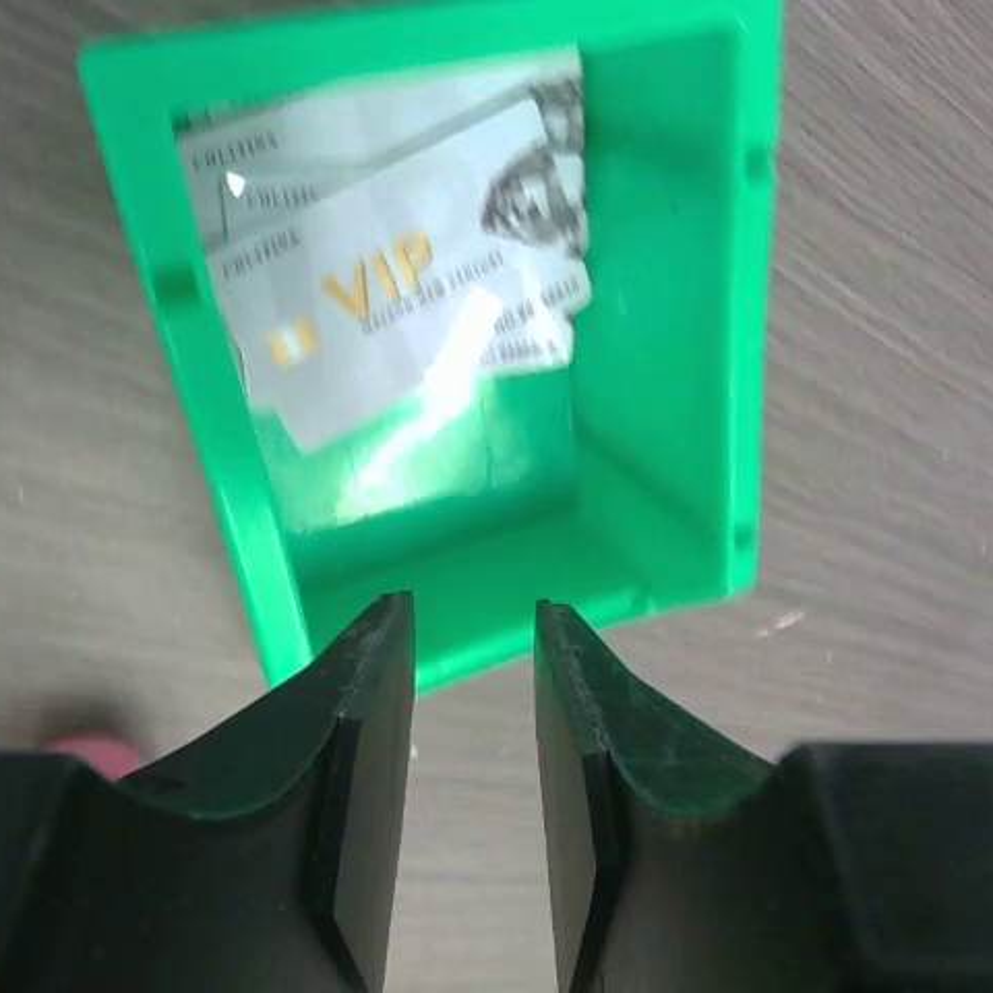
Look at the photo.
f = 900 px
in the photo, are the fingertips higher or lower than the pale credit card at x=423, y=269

lower

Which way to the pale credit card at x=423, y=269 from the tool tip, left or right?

left

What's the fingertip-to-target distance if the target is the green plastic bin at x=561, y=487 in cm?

14.2

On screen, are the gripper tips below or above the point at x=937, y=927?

above

